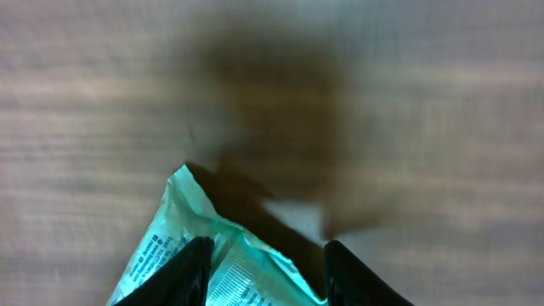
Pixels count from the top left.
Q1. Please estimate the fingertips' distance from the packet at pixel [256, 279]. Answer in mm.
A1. Roughly 11 mm.

